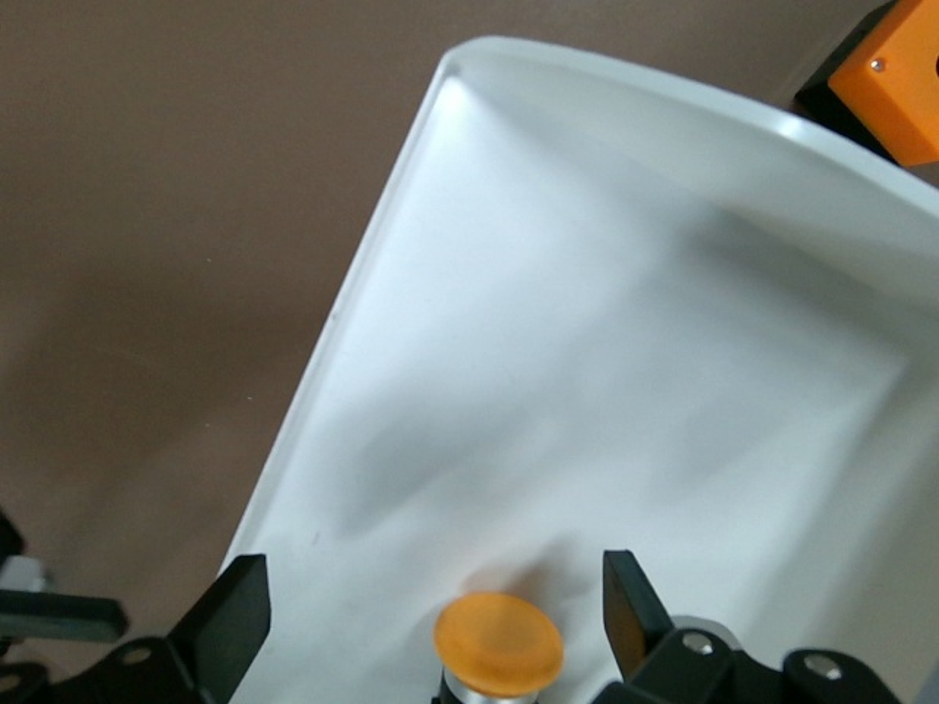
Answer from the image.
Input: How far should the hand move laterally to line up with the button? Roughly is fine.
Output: right 2 cm
